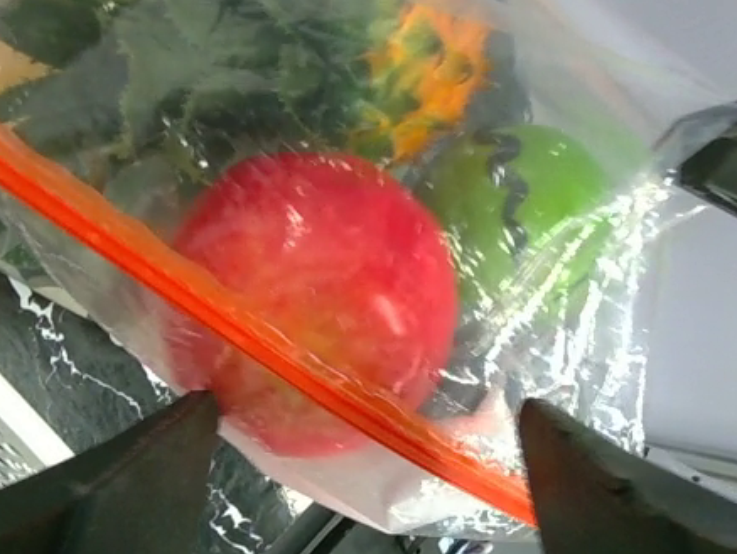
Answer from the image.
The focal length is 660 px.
**how far apart point (29, 326) and point (660, 22)
Report lengths in centimetres.**
56.0

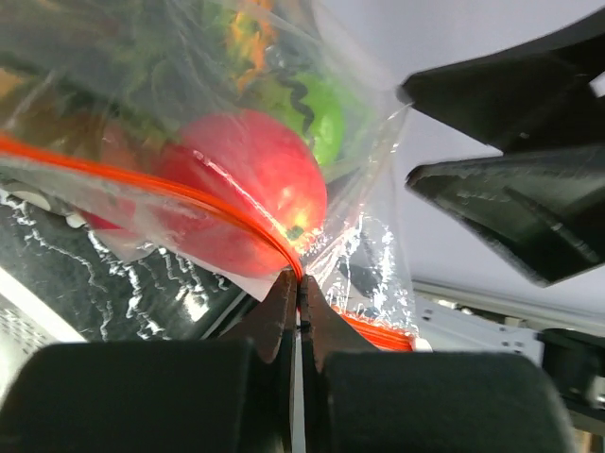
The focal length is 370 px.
**how far apart point (338, 326) and point (422, 128)
Report lengths in centimetres.**
62.4

